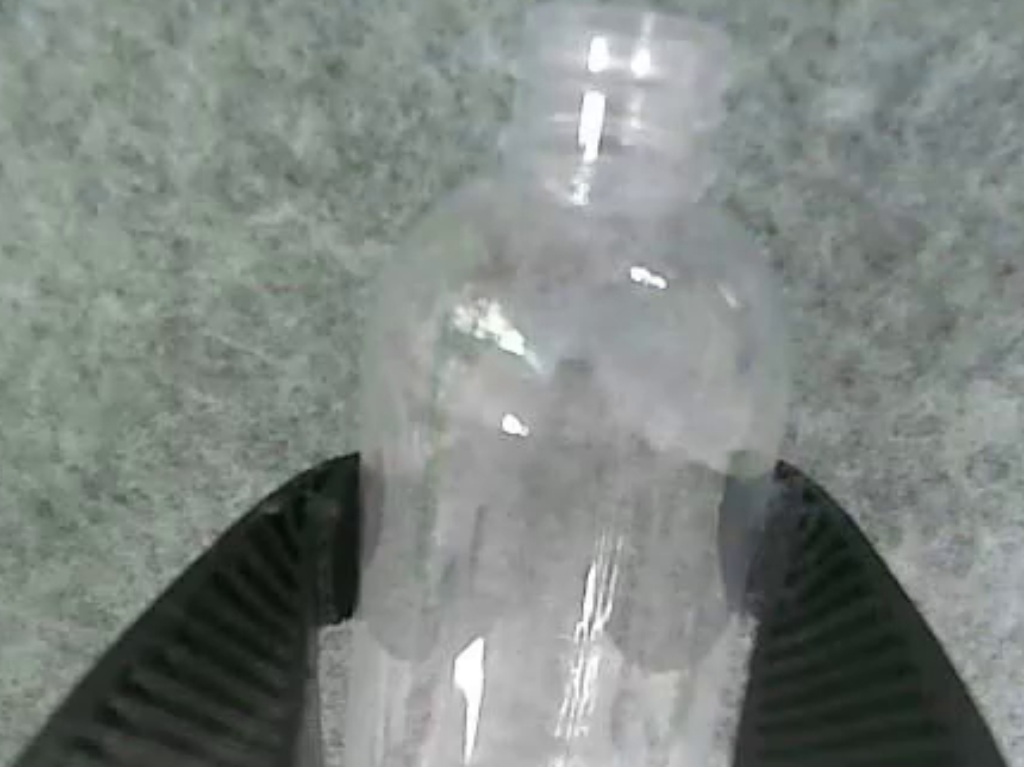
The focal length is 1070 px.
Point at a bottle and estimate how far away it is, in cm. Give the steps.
Position in the image: (575, 334)
Endpoints: (363, 441), (769, 465)
Size in the image = sqrt((769 - 363)^2 + (465 - 441)^2) = 407 px
Physical size ≈ 4.7 cm
Depth = focal length * physical size / size in the image = 1070 * 4.7 / 407 = 12.4 cm
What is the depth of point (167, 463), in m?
0.134
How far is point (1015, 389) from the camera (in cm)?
12.6
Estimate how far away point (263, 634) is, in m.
0.096
